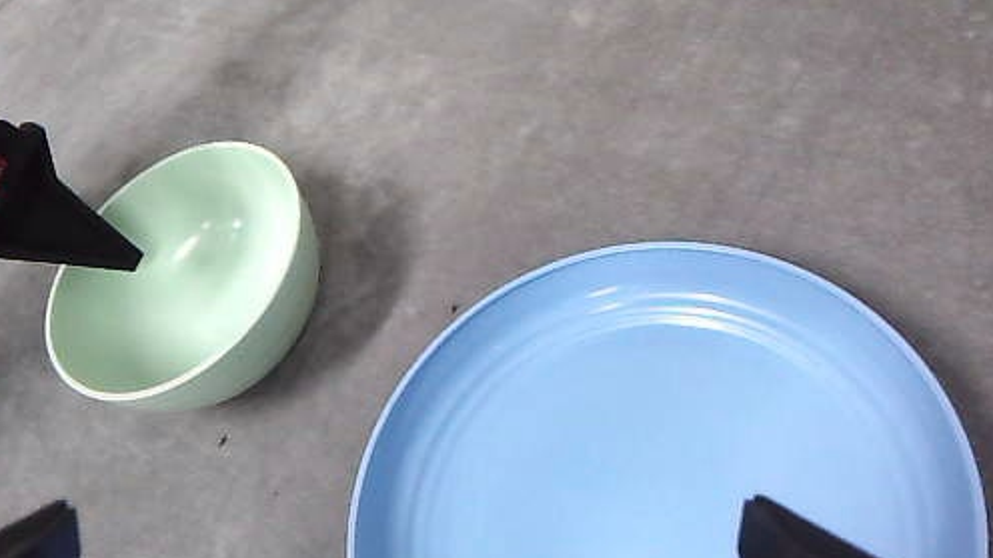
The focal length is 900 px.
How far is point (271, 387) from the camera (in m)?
0.41
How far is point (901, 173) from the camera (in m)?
0.33
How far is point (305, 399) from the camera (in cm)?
40.0
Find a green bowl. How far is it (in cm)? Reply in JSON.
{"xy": [181, 333], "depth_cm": 45.5}
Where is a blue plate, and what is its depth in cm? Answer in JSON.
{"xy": [567, 455], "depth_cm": 32.8}
